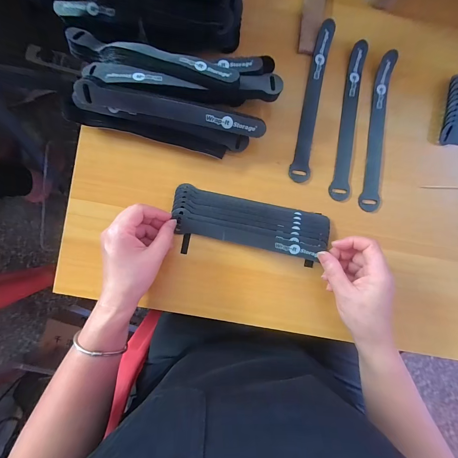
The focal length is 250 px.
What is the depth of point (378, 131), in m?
0.31
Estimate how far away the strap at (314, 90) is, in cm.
32.9
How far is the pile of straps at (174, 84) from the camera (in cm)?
30.0
